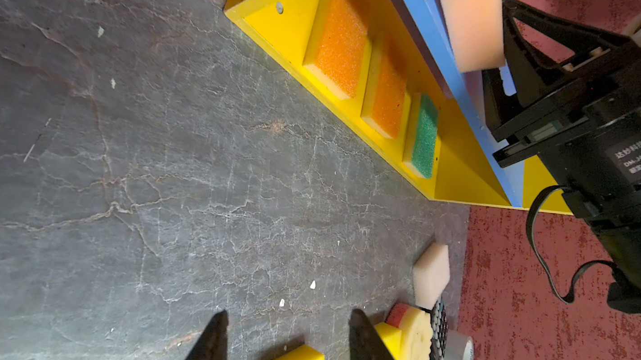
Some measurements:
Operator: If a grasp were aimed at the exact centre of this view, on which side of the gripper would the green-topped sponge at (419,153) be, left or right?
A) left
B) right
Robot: B
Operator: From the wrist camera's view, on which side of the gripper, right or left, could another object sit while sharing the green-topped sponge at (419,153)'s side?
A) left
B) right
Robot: B
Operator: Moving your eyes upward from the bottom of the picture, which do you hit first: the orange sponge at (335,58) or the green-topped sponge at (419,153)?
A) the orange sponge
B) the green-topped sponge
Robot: B
